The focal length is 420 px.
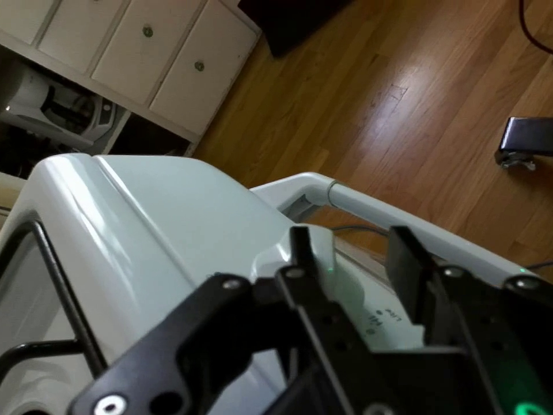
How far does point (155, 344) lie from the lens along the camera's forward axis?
0.094m

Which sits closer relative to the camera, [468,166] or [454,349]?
[454,349]

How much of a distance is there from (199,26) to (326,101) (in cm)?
55.6

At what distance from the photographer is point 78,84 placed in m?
1.386

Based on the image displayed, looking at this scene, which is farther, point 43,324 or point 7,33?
point 7,33

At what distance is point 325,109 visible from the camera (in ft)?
4.607

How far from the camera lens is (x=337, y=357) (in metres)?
0.084

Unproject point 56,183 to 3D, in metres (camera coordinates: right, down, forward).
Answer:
(-0.126, -0.014, 0.241)

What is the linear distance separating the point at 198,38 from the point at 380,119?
76.1cm

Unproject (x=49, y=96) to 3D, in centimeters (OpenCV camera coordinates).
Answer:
(-79.8, -39.1, 148.4)

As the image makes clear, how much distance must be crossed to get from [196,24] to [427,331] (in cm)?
159.7

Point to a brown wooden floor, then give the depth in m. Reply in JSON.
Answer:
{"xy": [315, 116], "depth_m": 1.423}

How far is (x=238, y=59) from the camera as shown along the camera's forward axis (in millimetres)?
1704

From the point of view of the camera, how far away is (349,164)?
1.276 meters

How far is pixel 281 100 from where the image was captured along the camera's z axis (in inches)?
61.14

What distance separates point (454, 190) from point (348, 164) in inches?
13.05

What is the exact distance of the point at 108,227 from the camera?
210mm

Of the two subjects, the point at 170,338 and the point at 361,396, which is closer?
the point at 361,396
